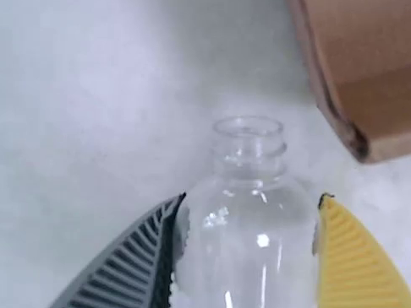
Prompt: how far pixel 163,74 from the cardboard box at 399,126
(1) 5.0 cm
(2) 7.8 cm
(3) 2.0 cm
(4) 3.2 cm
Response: 2

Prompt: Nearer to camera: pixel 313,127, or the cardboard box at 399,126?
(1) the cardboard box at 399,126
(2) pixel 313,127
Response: 1

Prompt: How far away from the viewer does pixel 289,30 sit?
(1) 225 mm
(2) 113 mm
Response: 2

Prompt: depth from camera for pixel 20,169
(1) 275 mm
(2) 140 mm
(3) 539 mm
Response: 2

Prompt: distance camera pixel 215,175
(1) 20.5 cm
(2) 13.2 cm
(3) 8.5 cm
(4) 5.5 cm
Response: 2

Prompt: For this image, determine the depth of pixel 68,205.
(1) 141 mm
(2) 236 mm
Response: 1

